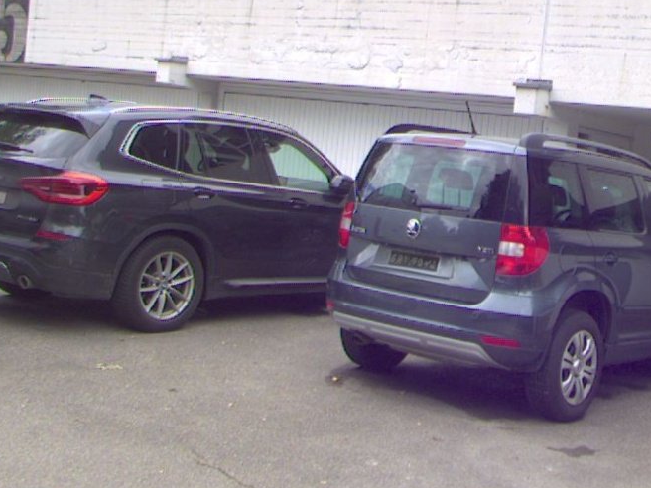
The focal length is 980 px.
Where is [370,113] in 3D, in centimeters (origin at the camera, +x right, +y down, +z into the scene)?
(57, -152, 1191)

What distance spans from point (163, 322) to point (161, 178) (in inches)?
40.8

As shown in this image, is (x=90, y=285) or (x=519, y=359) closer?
(x=519, y=359)

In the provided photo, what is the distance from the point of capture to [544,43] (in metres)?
9.62

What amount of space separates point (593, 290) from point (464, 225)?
0.89m

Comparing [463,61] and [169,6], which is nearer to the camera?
[463,61]

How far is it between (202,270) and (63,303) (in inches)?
57.1

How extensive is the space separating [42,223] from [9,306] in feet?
4.44

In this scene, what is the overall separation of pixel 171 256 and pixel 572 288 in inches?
128

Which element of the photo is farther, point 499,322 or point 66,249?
point 66,249

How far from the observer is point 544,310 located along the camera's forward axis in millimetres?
5478

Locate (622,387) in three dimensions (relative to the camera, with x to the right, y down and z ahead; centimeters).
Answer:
(218, 102, 698)

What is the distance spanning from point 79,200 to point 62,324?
3.43 ft

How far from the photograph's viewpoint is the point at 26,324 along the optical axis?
25.1 feet

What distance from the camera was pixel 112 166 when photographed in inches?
288

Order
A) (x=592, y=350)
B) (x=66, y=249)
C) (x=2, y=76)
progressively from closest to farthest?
(x=592, y=350) < (x=66, y=249) < (x=2, y=76)

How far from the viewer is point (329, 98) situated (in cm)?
1233

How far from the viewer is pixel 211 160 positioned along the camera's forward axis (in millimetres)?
8105

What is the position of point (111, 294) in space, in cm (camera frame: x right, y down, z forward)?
(-146, 33, 729)

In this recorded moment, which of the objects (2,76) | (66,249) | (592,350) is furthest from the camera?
(2,76)

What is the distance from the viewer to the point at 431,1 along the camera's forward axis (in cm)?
1060

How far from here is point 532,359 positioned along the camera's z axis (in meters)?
5.53

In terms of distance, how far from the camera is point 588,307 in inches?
243
